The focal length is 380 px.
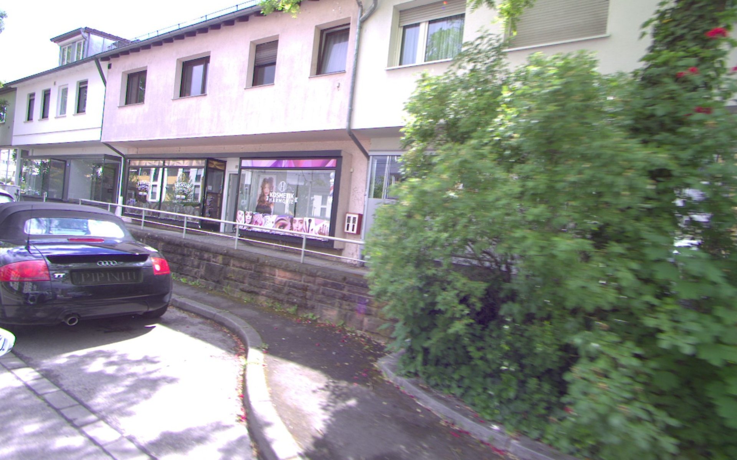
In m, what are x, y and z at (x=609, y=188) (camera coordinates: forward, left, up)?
(1.94, -1.23, 0.26)

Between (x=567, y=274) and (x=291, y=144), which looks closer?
(x=567, y=274)

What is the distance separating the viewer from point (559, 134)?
206 centimetres

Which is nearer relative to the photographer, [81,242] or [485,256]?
[485,256]

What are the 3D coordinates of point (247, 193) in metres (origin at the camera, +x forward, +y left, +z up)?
(12.05, 3.90, 1.45)

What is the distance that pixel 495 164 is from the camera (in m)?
2.52

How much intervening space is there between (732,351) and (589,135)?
129 centimetres

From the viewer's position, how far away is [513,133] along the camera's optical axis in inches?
91.1

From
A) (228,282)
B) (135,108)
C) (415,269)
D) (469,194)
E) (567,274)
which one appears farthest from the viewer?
(135,108)

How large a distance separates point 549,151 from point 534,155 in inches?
4.2

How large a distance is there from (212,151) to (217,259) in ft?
25.1

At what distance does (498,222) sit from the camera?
215 cm

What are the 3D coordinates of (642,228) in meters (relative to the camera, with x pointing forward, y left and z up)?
(2.28, -1.64, 0.07)

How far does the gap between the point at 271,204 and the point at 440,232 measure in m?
9.43

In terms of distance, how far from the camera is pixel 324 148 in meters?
10.3

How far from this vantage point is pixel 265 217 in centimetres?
1159

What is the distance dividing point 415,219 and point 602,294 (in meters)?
1.00

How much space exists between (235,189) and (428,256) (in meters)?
11.2

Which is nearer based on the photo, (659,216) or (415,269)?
(659,216)

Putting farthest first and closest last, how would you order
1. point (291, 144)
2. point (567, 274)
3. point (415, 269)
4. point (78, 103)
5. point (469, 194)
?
point (78, 103), point (291, 144), point (415, 269), point (469, 194), point (567, 274)

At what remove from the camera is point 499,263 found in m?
2.61

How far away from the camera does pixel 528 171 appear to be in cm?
241

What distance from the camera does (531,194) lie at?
2.13 meters
